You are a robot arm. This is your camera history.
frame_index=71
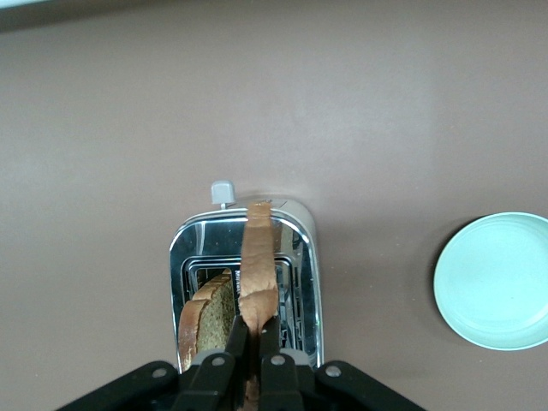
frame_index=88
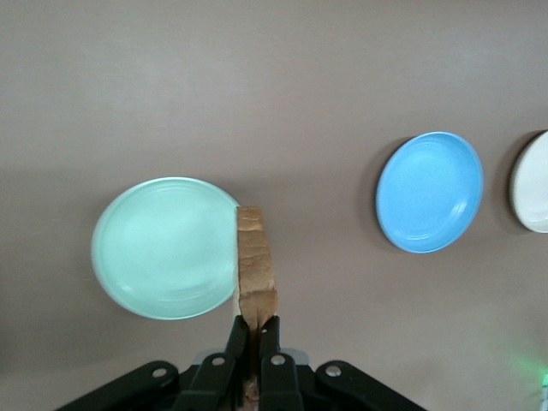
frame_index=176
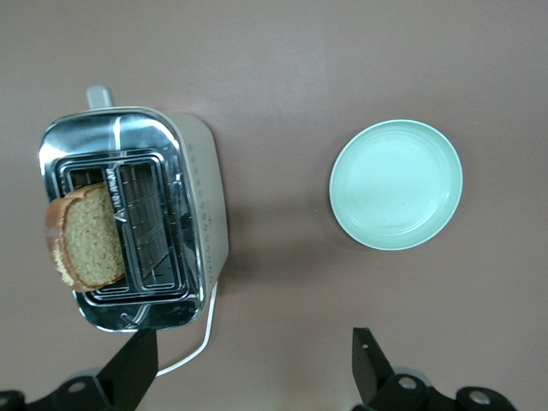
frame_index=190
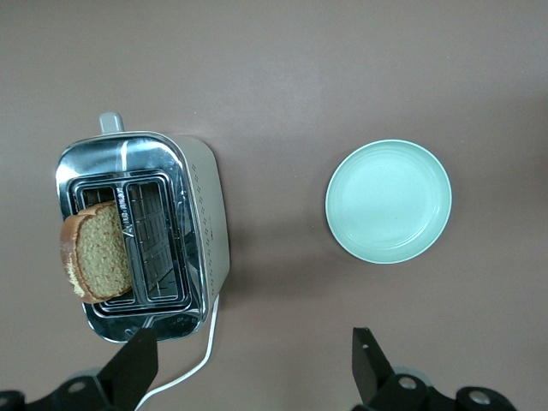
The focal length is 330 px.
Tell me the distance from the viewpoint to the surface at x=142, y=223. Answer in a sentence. Judging by eye, the surface at x=142, y=223 is 15.1 in from the camera.
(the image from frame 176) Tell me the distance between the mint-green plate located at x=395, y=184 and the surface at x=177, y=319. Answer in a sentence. Measured point to point, the mint-green plate located at x=395, y=184 and the surface at x=177, y=319 are 14.4 in apart.
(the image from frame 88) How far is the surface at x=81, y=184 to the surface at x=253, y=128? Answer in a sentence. The 3D distance between the surface at x=81, y=184 and the surface at x=253, y=128 comes to 9.1 in.
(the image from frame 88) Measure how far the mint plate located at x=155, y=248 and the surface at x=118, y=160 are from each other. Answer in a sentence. The segment joining the mint plate located at x=155, y=248 and the surface at x=118, y=160 has a length of 4.9 in.
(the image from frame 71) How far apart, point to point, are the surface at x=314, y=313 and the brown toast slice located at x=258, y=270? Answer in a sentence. The estimated distance from the brown toast slice located at x=258, y=270 to the surface at x=314, y=313 is 7.3 in.
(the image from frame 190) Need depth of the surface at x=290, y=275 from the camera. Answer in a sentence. The z-distance from the camera to the surface at x=290, y=275 is 22.4 in.
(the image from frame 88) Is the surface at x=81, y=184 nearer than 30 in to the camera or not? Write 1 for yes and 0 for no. 1
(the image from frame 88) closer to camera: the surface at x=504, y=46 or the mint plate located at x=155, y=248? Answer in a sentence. From the camera's viewpoint, the closer of the surface at x=504, y=46 and the mint plate located at x=155, y=248 is the mint plate located at x=155, y=248.
